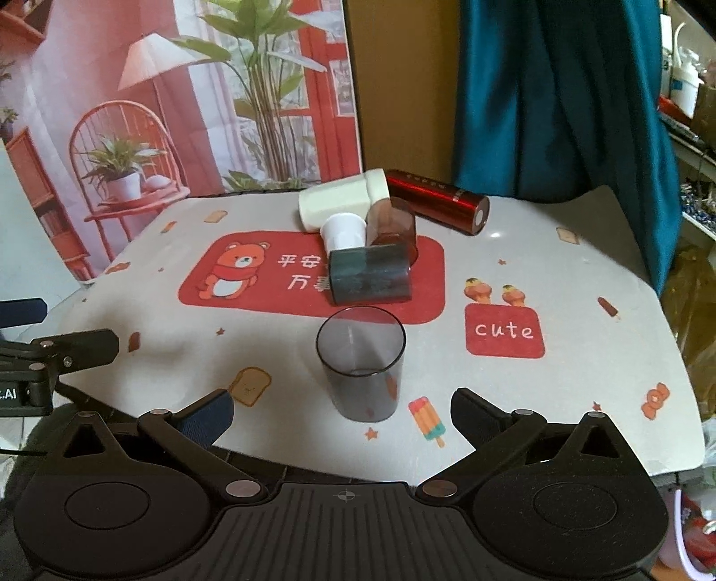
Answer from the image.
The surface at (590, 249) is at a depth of 42 centimeters.
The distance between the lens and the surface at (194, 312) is 42 centimeters.
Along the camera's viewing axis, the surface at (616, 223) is 41 centimeters out.
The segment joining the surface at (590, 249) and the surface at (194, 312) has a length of 60 centimeters.
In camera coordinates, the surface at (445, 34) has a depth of 39 centimeters.
